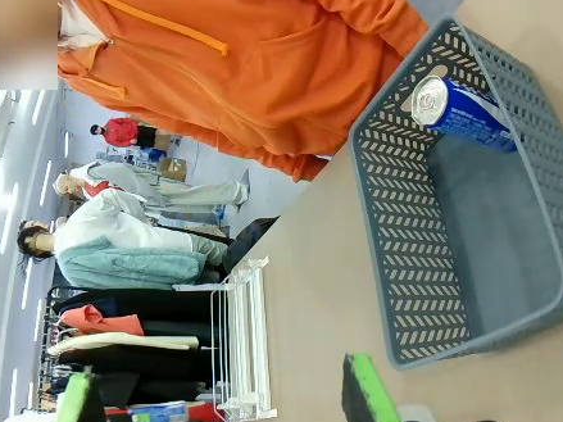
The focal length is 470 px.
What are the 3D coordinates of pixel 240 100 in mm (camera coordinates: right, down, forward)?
(-62, -173, 719)

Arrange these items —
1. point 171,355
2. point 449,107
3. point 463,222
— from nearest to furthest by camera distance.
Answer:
point 449,107 < point 463,222 < point 171,355

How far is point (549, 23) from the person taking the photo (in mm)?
508

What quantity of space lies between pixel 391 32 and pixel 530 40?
0.686 ft

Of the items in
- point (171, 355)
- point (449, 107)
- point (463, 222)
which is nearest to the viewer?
point (449, 107)

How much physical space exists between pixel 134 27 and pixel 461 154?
504 millimetres

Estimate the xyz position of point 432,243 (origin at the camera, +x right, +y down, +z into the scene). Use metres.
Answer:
(0.201, 0.041, 0.598)

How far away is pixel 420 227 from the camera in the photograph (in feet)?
1.958

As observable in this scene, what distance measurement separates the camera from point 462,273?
58.9cm

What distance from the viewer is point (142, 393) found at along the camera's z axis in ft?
5.654

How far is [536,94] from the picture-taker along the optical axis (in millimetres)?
473

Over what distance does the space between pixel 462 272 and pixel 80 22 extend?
0.675 meters

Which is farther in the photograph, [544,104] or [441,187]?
[441,187]

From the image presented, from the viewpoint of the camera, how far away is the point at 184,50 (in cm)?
66.8

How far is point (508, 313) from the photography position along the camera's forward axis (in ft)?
1.670

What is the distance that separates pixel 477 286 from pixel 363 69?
1.266ft

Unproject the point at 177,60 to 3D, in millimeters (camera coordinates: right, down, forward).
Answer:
(-155, -232, 681)

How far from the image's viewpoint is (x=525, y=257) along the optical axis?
0.494 metres

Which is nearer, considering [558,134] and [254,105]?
[558,134]

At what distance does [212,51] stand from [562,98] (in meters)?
0.494

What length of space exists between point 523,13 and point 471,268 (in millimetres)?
359

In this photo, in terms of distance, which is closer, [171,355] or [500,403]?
[500,403]

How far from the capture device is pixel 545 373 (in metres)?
0.465
